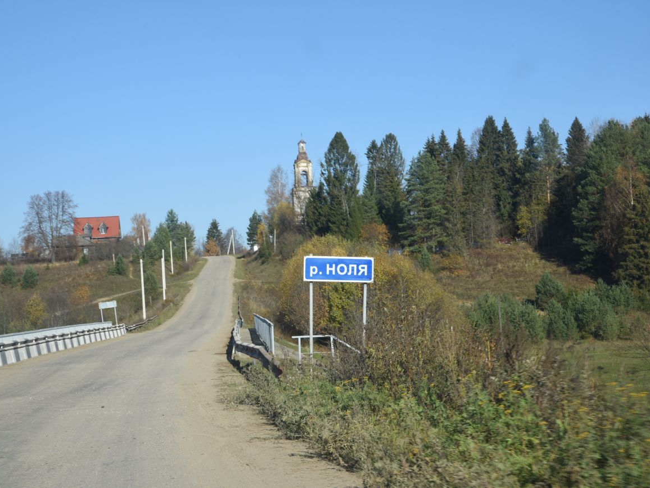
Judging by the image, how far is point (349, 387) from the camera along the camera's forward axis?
9172 millimetres

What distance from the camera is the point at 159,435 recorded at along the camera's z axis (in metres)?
8.89

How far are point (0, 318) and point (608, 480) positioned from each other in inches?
2747

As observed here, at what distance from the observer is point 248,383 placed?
14.2 m

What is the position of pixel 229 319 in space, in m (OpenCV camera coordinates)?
(-8.87, 7.02, 57.83)

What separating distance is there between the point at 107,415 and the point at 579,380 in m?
7.89

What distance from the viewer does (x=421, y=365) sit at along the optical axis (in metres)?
8.51

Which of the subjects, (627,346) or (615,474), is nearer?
(615,474)

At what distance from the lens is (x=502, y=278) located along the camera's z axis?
76645 mm

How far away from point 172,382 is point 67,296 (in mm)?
62197

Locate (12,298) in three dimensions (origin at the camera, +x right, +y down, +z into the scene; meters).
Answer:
(-34.23, 5.97, 67.97)

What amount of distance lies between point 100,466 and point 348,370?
12.9 feet

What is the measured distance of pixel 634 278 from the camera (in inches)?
2511

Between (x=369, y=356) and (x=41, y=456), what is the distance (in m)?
4.58

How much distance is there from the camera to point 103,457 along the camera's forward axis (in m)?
7.59

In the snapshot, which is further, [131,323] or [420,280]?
[131,323]

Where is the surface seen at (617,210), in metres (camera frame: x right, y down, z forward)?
(33.74, -3.89, 71.84)

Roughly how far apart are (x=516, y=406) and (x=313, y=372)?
209 inches

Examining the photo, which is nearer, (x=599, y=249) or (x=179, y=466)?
(x=179, y=466)

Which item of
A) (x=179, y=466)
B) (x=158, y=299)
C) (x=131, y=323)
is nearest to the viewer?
(x=179, y=466)

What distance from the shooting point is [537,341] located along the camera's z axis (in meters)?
8.39

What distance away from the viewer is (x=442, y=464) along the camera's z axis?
5204 millimetres

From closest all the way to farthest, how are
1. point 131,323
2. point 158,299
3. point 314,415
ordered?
1. point 314,415
2. point 131,323
3. point 158,299
